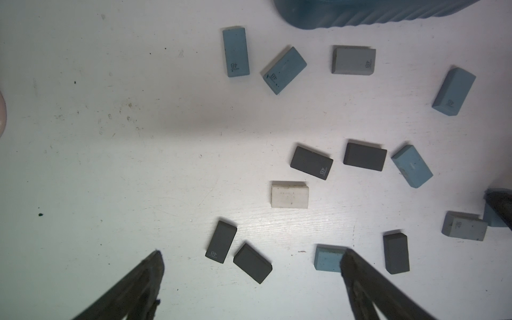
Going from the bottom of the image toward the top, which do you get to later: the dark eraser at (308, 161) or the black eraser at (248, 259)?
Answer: the dark eraser
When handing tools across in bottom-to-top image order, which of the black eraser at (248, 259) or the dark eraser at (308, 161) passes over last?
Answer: the dark eraser
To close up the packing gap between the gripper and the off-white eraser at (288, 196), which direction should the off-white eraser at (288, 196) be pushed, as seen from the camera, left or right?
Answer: left
